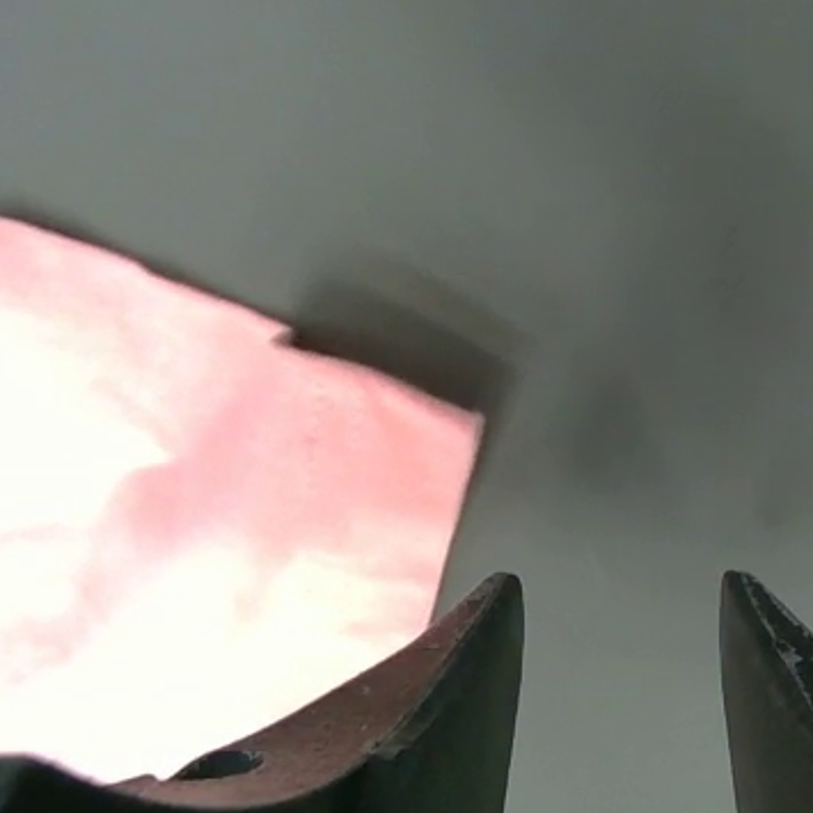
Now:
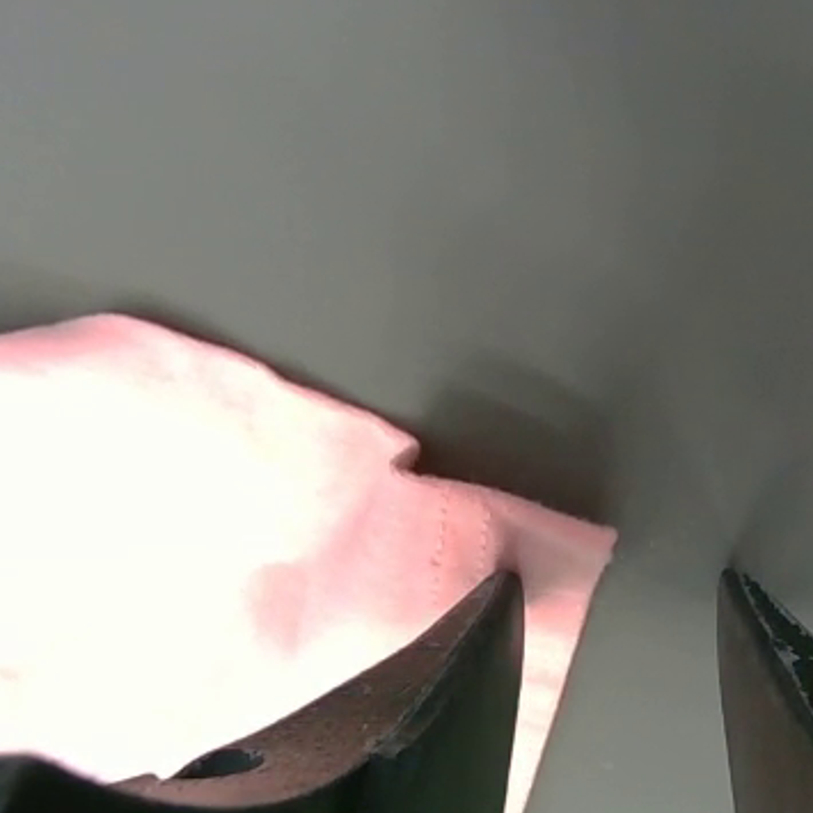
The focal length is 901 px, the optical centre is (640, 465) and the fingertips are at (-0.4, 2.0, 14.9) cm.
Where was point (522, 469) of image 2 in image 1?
[395, 353]
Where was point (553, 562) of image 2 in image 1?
[428, 445]
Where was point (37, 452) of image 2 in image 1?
out of view
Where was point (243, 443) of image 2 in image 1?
[115, 345]
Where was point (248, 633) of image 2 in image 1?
[118, 543]
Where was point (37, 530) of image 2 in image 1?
out of view
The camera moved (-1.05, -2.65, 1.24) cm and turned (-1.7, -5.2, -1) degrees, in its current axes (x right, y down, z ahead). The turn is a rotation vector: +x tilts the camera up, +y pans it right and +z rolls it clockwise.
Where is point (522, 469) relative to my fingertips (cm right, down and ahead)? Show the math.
Match in image 1: (395, 353)
Lens distortion: small
With the camera's turn undone = (395, 353) rotated by (1.7, 5.2, 1) degrees = (482, 325)
Shift in y = 325 - 469 = -144 px
Pixels from centre = 325 - 465 = -140 px
Depth = (focal length × move down - pixels from centre × move ahead) / shift = (901 × (-2.65) - (-140) × 1.24) / (-144) = (-2387.65 - (-173.6)) / (-144) = -2214.05 / (-144) = 15.4 cm
Right of the camera = (x - centre x) × depth / focal length = (522 - 640) × 15.4 / 901 = -2.0 cm
Down from the camera = (y - centre y) × depth / focal length = (469 - 465) × 15.4 / 901 = 0.1 cm
From the fingertips = (right, down, depth) - fingertips = (-2.0, 0.1, 15.4) - (-0.4, 2.0, 14.9) = (-1.6, -1.9, 0.5) cm
Between the fingers? no
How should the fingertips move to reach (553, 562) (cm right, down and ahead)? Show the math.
Match in image 1: (428, 445)
Lens distortion: small
With the camera's turn undone = (428, 445) rotated by (1.7, 5.2, 1) degrees = (513, 416)
Shift in y = 416 - 562 = -146 px
Pixels from centre = 416 - 465 = -49 px
Depth = (focal length × move down - pixels from centre × move ahead) / shift = (901 × (-2.65) - (-49) × 1.24) / (-146) = (-2387.65 - (-60.76)) / (-146) = -2326.89 / (-146) = 15.9 cm
Right of the camera = (x - centre x) × depth / focal length = (553 - 640) × 15.9 / 901 = -1.5 cm
Down from the camera = (y - centre y) × depth / focal length = (562 - 465) × 15.9 / 901 = 1.7 cm
From the fingertips = (right, down, depth) - fingertips = (-1.5, 1.7, 15.9) - (-0.4, 2.0, 14.9) = (-1.1, -0.3, 1.0) cm
Between the fingers? maybe
